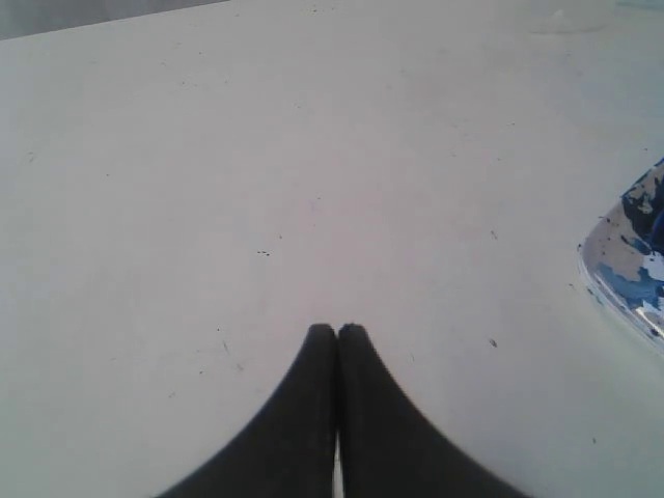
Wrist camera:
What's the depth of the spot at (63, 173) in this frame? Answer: Relative to the camera, the spot at (63, 173) sits at a depth of 411mm.
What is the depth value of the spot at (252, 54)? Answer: Relative to the camera, the spot at (252, 54) sits at a depth of 532mm.
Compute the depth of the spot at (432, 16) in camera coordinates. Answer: The depth of the spot at (432, 16) is 543mm.
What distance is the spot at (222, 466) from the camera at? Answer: In this image, the depth of the spot at (222, 466) is roughly 65mm.
